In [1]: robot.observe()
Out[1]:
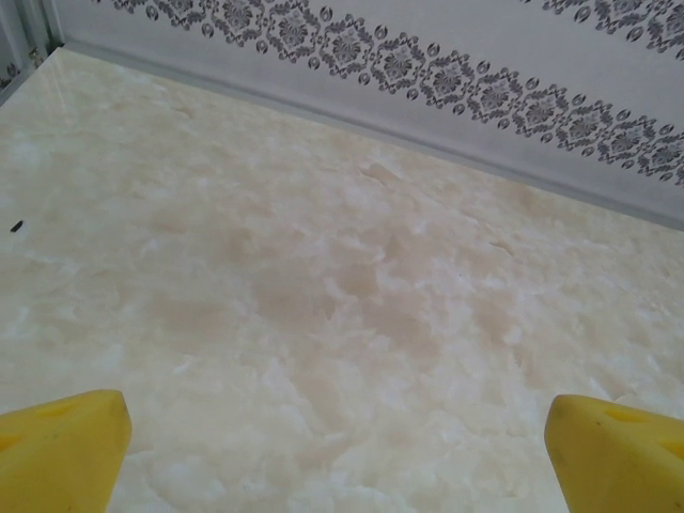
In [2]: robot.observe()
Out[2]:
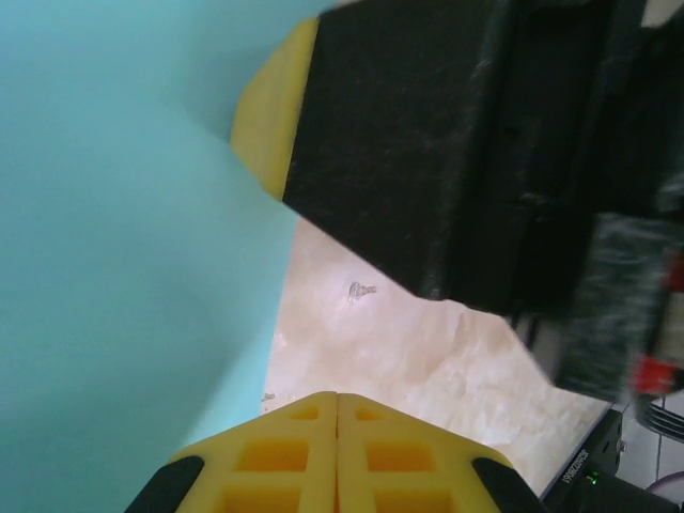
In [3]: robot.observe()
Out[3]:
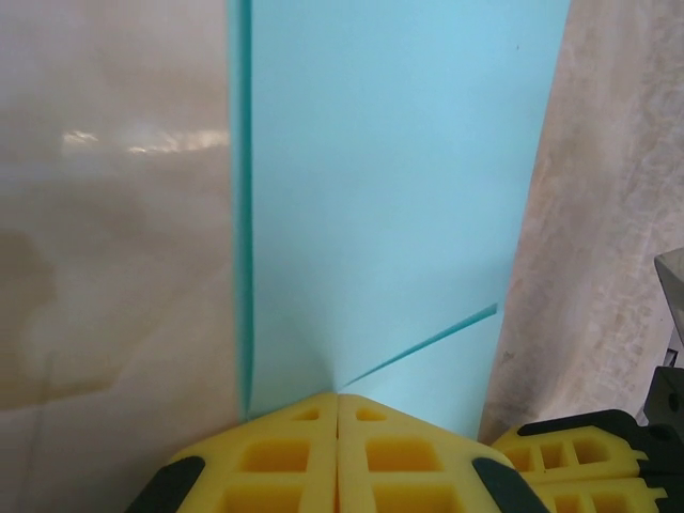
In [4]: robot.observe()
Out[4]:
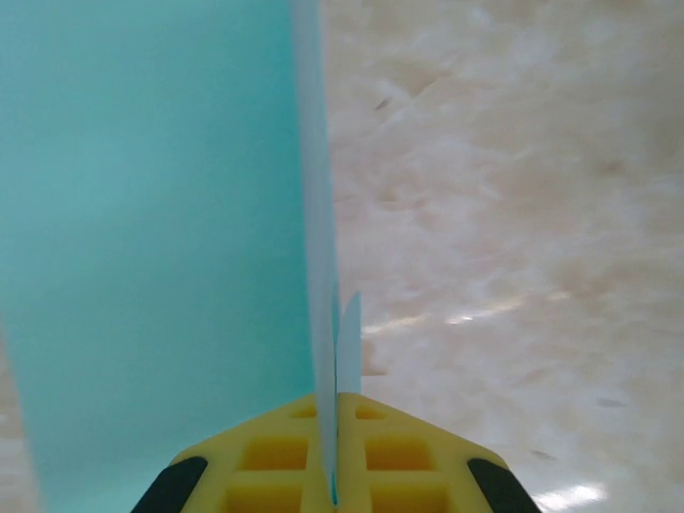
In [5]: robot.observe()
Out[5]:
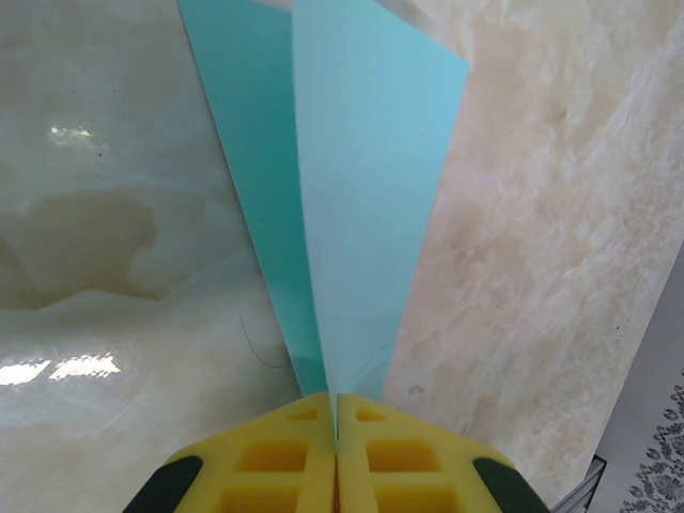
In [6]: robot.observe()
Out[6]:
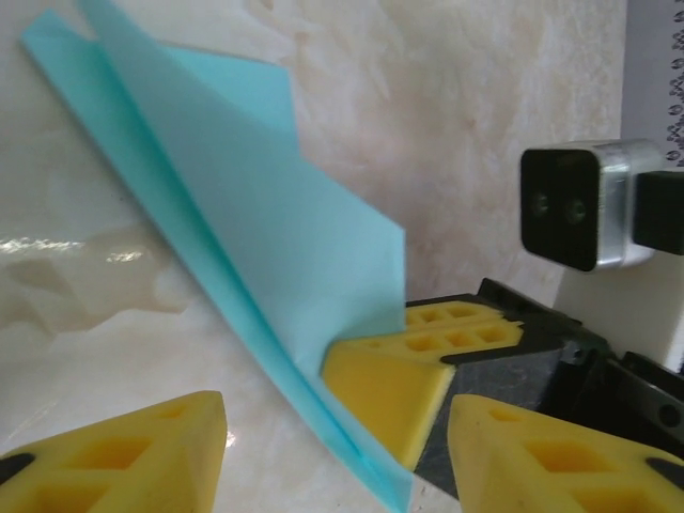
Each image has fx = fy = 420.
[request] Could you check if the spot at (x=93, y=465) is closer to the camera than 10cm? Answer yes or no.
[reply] Yes
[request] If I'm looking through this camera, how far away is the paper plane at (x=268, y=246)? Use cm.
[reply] 12.0cm
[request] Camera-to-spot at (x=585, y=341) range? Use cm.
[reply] 12.9cm
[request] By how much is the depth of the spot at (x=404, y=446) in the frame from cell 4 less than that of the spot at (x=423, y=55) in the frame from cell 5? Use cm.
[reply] 6.8cm
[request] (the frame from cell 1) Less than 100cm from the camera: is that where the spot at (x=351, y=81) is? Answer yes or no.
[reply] Yes
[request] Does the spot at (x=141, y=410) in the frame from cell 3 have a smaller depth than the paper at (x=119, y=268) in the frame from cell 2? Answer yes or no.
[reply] Yes
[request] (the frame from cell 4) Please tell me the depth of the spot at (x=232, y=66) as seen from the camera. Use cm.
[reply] 28.0cm
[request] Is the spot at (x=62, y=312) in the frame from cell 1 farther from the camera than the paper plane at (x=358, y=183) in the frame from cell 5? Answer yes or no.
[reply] Yes
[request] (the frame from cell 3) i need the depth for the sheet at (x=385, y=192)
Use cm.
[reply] 8.8cm
